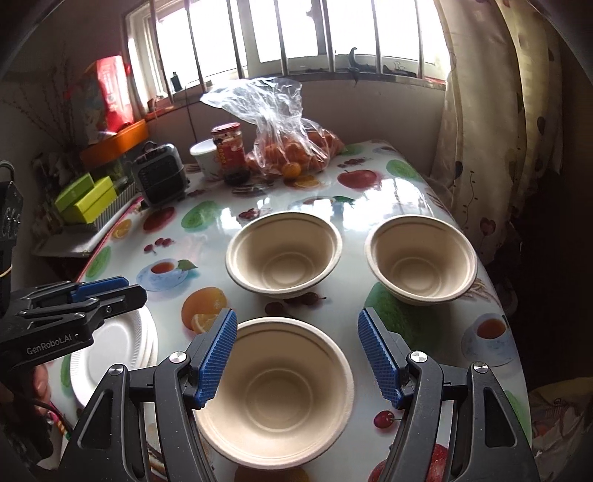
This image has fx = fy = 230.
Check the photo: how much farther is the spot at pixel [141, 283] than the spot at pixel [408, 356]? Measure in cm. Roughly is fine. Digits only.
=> 23
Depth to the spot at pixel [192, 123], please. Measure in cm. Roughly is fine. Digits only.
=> 65
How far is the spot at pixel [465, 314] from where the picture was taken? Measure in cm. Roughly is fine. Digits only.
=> 20
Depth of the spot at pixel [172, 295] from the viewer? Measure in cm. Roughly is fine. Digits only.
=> 28
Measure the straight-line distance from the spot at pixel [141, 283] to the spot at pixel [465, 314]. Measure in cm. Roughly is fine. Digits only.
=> 46
